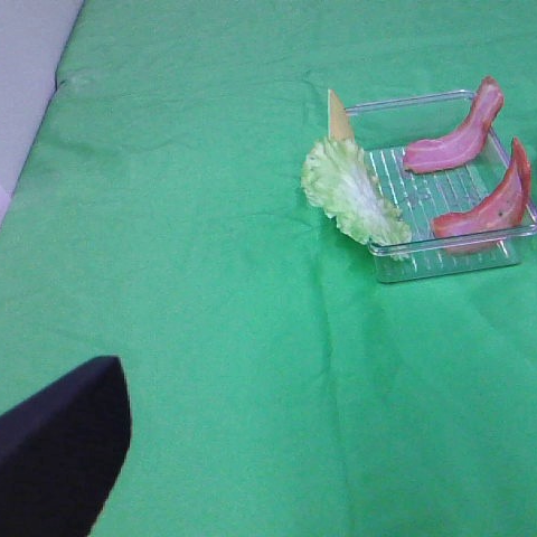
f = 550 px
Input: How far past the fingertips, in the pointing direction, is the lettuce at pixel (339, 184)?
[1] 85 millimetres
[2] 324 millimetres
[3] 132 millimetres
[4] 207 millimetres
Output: [2] 324 millimetres
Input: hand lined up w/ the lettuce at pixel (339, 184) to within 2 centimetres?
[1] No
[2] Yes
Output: [1] No
